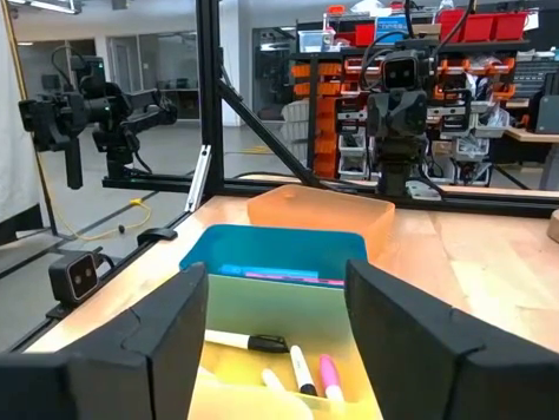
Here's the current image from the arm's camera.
In the wrist camera image, does the gripper need to move up or down to point straight at the black-capped white marker seen at (264, 343)?

Down.

the depth at the black-capped white marker seen at (264, 343) in cm? Roughly is fine.

~34 cm.

